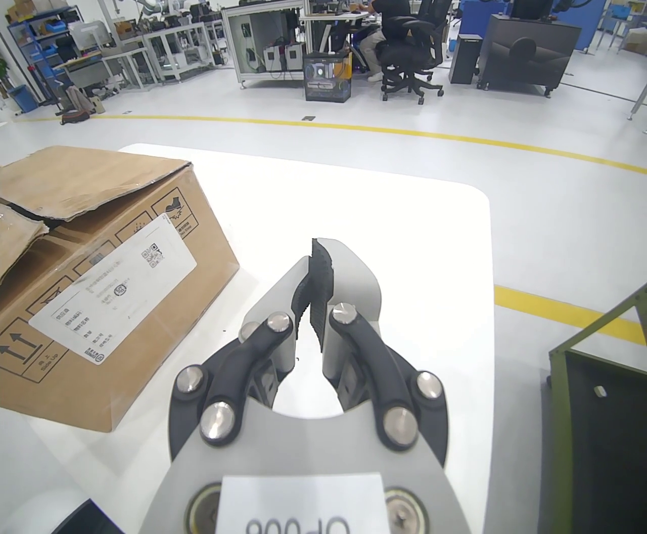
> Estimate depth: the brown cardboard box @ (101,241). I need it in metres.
0.179
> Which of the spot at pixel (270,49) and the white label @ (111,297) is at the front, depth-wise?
white label @ (111,297)
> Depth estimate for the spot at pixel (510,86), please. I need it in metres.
2.597
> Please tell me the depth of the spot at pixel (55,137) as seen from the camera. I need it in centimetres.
287.8
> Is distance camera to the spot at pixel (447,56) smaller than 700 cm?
Yes.
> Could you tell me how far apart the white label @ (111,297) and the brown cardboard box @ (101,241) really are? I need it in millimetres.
49
